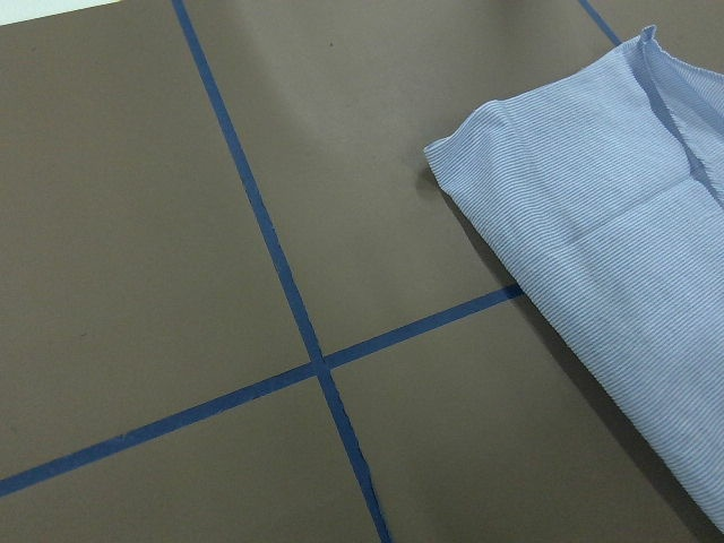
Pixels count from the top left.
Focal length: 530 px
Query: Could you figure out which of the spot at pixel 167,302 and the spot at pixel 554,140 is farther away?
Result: The farther one is the spot at pixel 554,140.
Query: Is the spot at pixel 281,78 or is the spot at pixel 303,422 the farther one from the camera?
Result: The spot at pixel 281,78, it's more distant.
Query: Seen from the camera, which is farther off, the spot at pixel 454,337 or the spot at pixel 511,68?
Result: The spot at pixel 511,68 is more distant.
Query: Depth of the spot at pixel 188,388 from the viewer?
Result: 34.9 cm from the camera.
